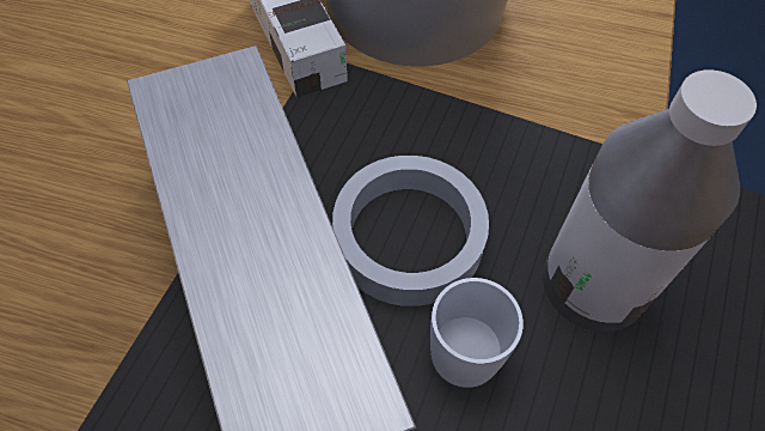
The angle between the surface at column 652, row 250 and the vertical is 0 deg.
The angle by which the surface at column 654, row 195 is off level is 60 deg.
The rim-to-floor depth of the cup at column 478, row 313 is 4 centimetres.
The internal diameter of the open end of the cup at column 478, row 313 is 4 centimetres.
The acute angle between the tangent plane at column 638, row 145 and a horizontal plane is 60 deg.
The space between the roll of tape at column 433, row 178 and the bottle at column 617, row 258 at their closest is 4 centimetres.
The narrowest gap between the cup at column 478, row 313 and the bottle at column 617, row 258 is 4 centimetres.
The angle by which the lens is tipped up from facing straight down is 31 deg.
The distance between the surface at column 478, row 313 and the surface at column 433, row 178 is 10 centimetres.
